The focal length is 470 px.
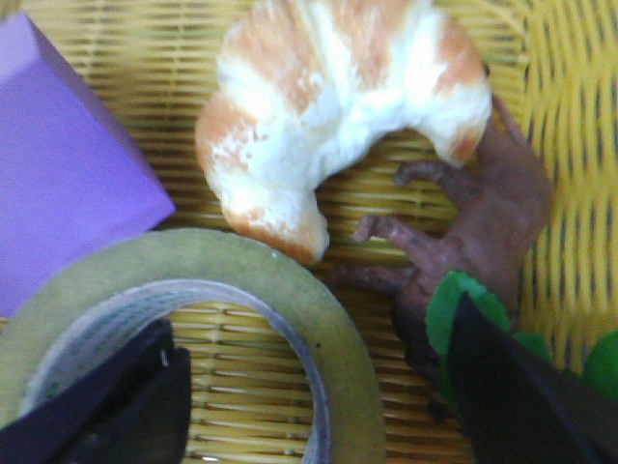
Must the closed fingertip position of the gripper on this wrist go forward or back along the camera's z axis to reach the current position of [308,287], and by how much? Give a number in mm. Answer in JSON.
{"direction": "forward", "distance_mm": 23}

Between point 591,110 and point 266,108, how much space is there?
0.109 metres

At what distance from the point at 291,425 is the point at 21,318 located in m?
0.097

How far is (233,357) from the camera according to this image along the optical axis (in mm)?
183

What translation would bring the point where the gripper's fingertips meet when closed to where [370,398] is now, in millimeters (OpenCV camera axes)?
(14, 16, 13)

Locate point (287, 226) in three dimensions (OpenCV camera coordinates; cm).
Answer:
(-0.6, 0.2, 15.8)

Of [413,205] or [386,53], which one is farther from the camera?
[413,205]

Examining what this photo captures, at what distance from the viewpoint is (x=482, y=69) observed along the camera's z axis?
148 mm

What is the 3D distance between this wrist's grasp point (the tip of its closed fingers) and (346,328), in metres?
0.021

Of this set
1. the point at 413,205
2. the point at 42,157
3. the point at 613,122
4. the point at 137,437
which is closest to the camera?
the point at 137,437

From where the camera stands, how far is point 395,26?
0.484 feet

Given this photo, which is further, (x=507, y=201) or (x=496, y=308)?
(x=507, y=201)

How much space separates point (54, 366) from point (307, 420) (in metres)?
0.089

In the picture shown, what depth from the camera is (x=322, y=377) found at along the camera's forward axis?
0.431ft

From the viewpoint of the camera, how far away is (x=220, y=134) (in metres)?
0.157

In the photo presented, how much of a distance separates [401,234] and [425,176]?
0.115 ft

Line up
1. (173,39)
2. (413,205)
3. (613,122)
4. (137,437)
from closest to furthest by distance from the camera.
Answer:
1. (137,437)
2. (613,122)
3. (413,205)
4. (173,39)

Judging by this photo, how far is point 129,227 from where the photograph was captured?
0.151 metres

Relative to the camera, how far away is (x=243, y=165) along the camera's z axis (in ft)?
0.512

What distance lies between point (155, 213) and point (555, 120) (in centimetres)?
14.6

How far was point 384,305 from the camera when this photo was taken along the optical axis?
0.183 m

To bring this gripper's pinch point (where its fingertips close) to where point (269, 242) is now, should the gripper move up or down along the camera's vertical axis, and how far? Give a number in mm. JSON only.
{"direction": "up", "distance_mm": 25}

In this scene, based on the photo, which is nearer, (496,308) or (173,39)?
(496,308)

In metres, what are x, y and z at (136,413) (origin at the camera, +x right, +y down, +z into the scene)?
(-0.032, 0.036, 0.090)

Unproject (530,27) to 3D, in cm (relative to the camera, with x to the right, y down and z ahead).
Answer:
(9.1, -7.9, 19.5)

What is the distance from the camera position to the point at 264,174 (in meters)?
0.157

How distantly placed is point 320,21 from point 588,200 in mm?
104
